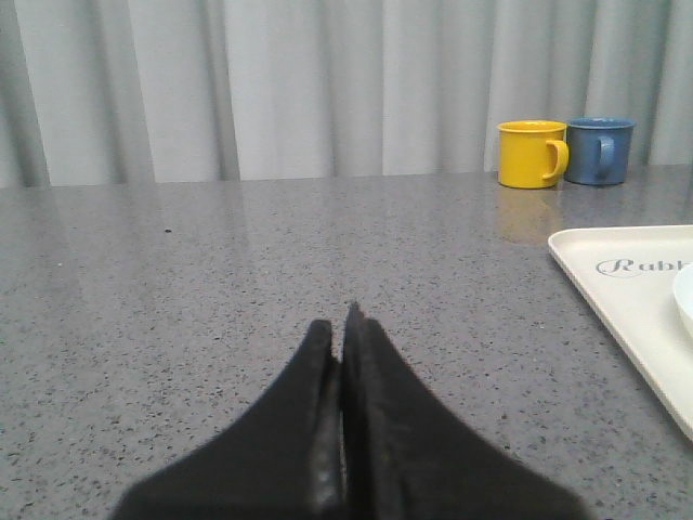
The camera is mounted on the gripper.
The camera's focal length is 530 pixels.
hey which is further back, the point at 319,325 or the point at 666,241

the point at 666,241

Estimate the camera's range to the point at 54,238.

about 54.0 cm

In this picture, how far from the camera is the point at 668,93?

about 66.6 cm

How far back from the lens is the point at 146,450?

about 24.1 cm

